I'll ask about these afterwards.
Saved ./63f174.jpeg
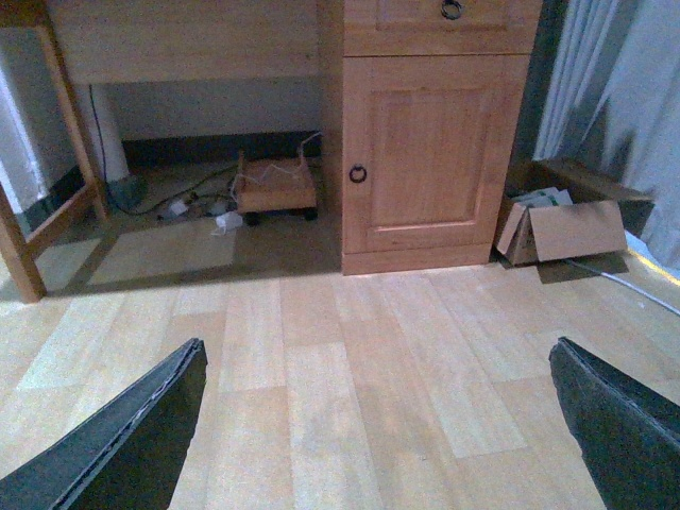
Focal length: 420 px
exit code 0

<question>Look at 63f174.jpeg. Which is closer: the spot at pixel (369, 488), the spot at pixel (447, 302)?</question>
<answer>The spot at pixel (369, 488).</answer>
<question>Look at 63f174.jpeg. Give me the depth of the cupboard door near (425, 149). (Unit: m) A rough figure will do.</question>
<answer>Around 0.96 m.</answer>
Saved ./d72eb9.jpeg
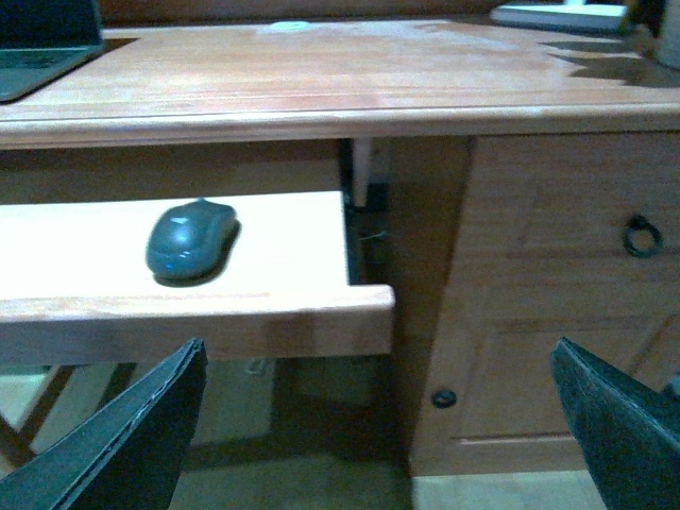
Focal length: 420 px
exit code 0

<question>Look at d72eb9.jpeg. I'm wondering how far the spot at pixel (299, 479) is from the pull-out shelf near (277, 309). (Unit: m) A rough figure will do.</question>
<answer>Around 0.71 m.</answer>
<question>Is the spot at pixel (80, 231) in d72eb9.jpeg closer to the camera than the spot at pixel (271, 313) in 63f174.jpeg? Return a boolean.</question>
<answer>True</answer>
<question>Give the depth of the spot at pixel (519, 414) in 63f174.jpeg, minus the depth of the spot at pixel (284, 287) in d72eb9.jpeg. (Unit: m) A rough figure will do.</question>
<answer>0.44 m.</answer>
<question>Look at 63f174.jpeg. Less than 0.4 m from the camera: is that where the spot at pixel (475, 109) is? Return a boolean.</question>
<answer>False</answer>
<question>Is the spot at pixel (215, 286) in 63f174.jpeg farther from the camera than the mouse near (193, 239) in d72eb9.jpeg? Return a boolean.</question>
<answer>True</answer>
